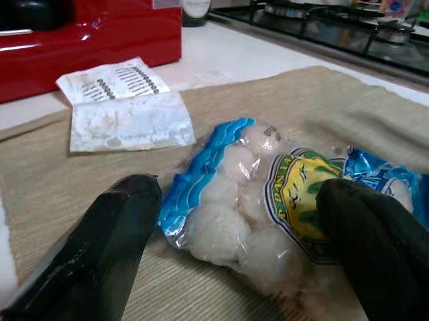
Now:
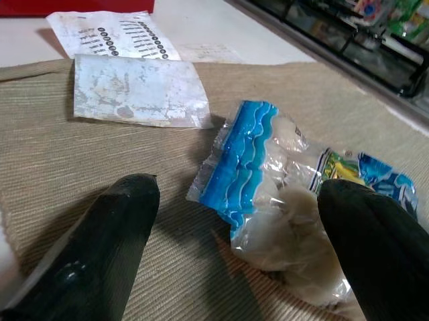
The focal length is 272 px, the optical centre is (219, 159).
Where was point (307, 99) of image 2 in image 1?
[299, 102]
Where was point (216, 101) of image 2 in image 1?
[202, 120]
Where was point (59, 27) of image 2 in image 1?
[66, 86]
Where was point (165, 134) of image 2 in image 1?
[150, 155]
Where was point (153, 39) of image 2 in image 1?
[145, 78]
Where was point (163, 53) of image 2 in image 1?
[154, 89]
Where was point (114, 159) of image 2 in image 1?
[102, 181]
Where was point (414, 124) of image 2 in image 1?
out of view
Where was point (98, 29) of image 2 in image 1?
[98, 81]
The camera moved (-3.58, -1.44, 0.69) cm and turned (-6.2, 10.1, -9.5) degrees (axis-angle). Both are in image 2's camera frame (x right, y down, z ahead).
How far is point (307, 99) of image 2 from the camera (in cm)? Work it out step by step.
In image 1: (299, 102)
Lens distortion: small
Corrected for the turn = (299, 102) rotated by (6.2, -10.1, 9.5) degrees = (261, 83)
Disparity in x = 261 - 307 = -46 px
Pixels from centre = 261 - 219 = 42 px
Depth = (focal length * move right - pixels from centre * move ahead) / disparity = (272 * (-3.58) - 42 * 0.69) / (-46) = (-973.76 - 28.98) / (-46) = -1002.74 / (-46) = 21.8 cm
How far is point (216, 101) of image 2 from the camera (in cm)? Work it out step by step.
In image 1: (202, 120)
Lens distortion: small
Corrected for the turn = (202, 120) rotated by (6.2, -10.1, 9.5) degrees = (162, 82)
Disparity in x = 162 - 216 = -54 px
Pixels from centre = 162 - 219 = -57 px
Depth = (focal length * move right - pixels from centre * move ahead) / disparity = (272 * (-3.58) - (-57) * 0.69) / (-54) = (-973.76 - (-39.33)) / (-54) = -934.43 / (-54) = 17.3 cm
